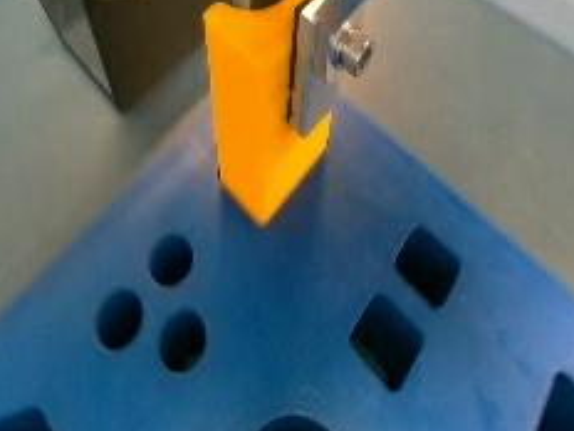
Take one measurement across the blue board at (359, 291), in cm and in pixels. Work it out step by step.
Real size ~ 22.3 cm
Opposite edges: (28, 291), (565, 291)
Apparent size = 565 - 28 = 537 px
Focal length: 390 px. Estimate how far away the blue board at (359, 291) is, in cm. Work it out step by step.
Distance from the camera = focal length * real size / apparent size = 390 * 22.3 / 537 = 16.2 cm
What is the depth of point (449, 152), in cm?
25.5
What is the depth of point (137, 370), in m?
0.145
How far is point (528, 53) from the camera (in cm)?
29.7
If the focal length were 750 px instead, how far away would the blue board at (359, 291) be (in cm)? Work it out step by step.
Distance from the camera = focal length * real size / apparent size = 750 * 22.3 / 537 = 31.1 cm
